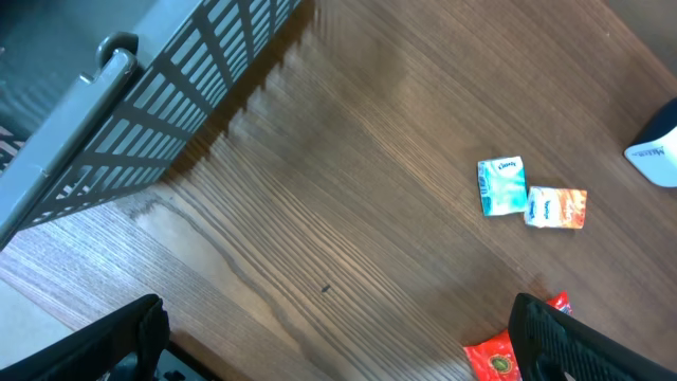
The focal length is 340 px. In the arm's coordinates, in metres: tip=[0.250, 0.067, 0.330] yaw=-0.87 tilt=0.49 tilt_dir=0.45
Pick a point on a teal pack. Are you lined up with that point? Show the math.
Teal pack: at (501, 179)
Spot straight below the gripper: (303, 221)
Gap right in the image ≈ 0.251 m
Gap up in the image ≈ 0.055 m
Image right, in the arm's axes = (cos(yaw), sin(yaw)) = (cos(-0.87), sin(-0.87)) = (0.645, -0.764)
Image up, in the arm's axes = (-sin(yaw), cos(yaw)) = (0.764, 0.645)
Move = gap right * image right + gap up * image up = 0.251 * (0.645, -0.764) + 0.055 * (0.764, 0.645) = (0.204, -0.156) m
New position = tip + move = (0.250, 0.067) + (0.204, -0.156) = (0.454, -0.089) m
Length of the move = sqrt(0.204^2 + (-0.156)^2) = 0.257 m
Lined up (within 0.02 m)? 0.257 >= 0.02, so no
